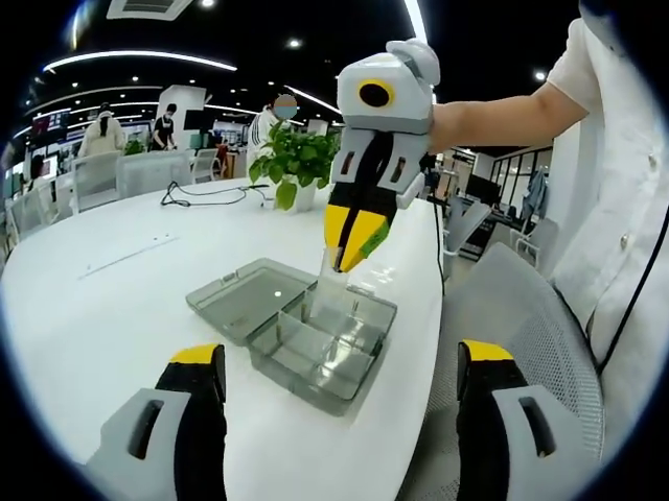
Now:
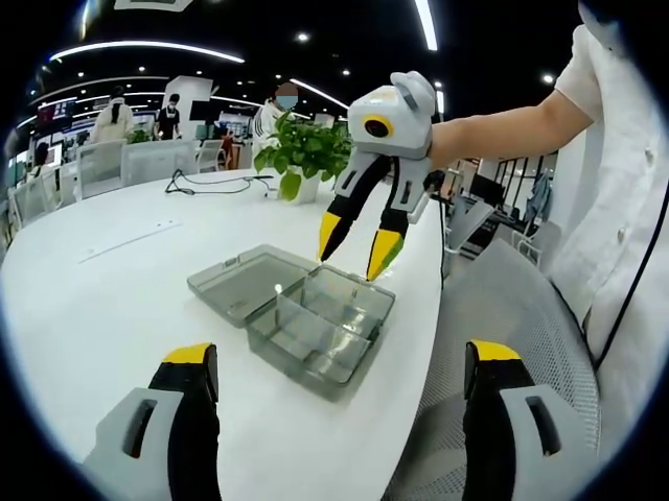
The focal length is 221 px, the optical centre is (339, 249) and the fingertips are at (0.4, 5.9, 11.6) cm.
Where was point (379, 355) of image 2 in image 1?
[383, 368]
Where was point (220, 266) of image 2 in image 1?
[218, 282]
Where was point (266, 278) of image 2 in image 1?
[265, 293]
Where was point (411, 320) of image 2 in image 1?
[413, 331]
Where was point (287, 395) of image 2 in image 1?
[291, 410]
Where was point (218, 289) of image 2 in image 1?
[218, 306]
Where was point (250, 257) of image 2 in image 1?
[248, 272]
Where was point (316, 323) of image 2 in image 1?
[317, 338]
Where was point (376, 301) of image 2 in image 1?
[378, 312]
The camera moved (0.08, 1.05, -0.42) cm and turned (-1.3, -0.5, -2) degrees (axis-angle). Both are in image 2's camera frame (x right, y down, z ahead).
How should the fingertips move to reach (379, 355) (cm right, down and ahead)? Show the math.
Match in image 1: (383, 368)
Lens distortion: too large to triangulate
Depth ≈ 24.2 cm
Right of the camera ≈ 4.9 cm
Down from the camera ≈ 12.9 cm
Offset = (right, down, depth) - fingertips = (4.9, 12.9, 24.2) - (0.4, 5.9, 11.6) = (4.5, 7.0, 12.6) cm
Would closing now pinch that exact spot? no
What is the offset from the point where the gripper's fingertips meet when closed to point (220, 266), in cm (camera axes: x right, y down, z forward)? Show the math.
Match in image 1: (218, 282)
Lens distortion: too large to triangulate
Depth ≈ 28.1 cm
Right of the camera ≈ -17.0 cm
Down from the camera ≈ 2.5 cm
Offset = (right, down, depth) - fingertips = (-17.0, 2.5, 28.1) - (0.4, 5.9, 11.6) = (-17.4, -3.4, 16.5) cm
Would closing now pinch that exact spot? no
